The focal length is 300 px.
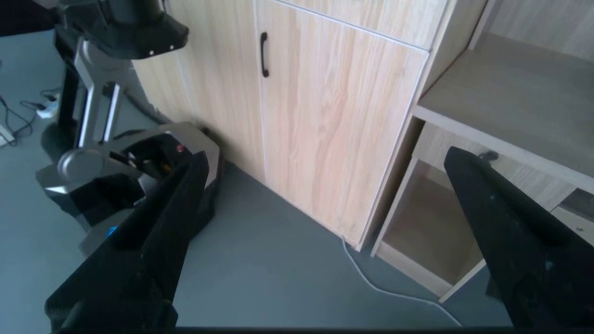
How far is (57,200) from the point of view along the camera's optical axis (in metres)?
1.03

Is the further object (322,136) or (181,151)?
(181,151)

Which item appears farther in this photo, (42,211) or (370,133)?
(42,211)

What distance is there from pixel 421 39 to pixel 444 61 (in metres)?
0.14

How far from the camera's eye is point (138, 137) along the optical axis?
3.722 ft

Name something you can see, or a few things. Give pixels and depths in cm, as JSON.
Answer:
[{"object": "cabinet doors", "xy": [325, 102], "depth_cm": 78.1}]

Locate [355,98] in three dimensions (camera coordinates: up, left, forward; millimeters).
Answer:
(173, -135, 718)

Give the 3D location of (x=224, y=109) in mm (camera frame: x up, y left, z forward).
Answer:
(225, 261, 1081)

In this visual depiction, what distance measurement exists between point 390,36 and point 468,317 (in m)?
0.94

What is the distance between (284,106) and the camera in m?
0.88

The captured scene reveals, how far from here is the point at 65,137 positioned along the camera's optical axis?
0.82 metres

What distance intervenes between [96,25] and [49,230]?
3.330 ft

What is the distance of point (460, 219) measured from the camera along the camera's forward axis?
1.10m

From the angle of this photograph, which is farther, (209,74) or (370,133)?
(209,74)

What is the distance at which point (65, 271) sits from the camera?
1.07 metres

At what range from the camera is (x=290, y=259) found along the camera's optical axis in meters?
1.09

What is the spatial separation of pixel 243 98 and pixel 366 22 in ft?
1.61

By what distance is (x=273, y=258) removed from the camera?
1.09 m
